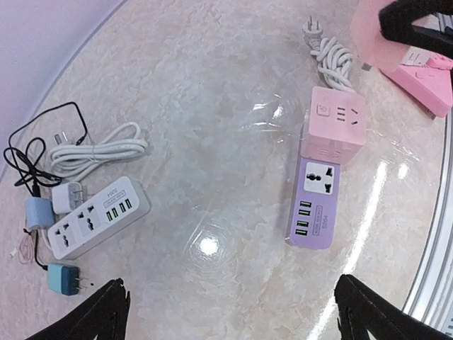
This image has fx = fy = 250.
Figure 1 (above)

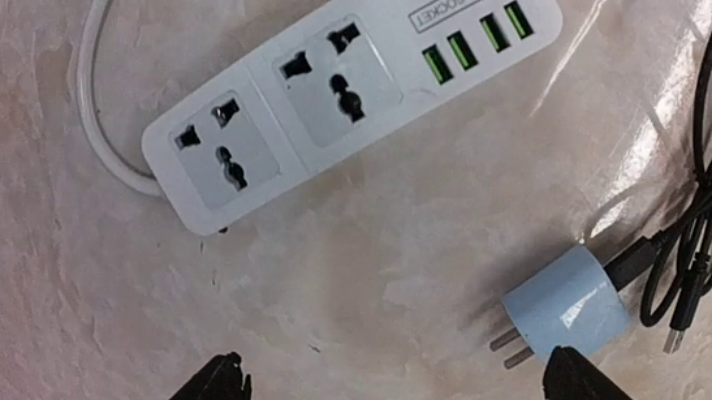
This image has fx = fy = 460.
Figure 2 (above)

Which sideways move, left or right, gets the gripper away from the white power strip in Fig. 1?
right
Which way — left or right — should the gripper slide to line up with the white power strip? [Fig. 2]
right
